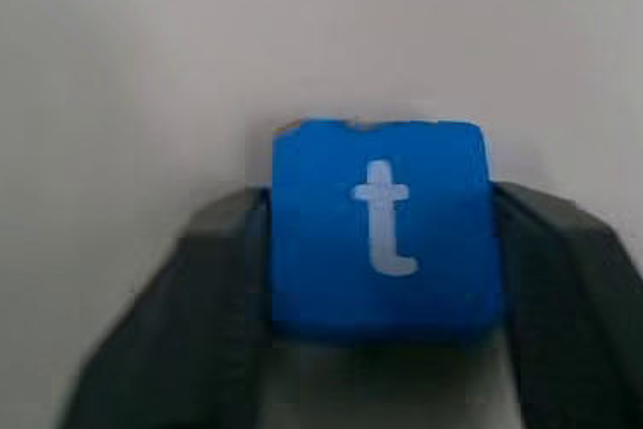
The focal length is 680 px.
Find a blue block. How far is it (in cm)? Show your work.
Position in the image: (383, 236)
Edges: (273, 231), (493, 231)
Span in pixels = 493 - 273 = 220 px
Actual span ≈ 3.0 cm
Depth = focal length × actual span / span in pixels = 680 × 3.0 / 220 = 9.3 cm
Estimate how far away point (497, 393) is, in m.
0.097
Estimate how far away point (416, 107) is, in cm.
11.6
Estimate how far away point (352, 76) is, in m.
0.118
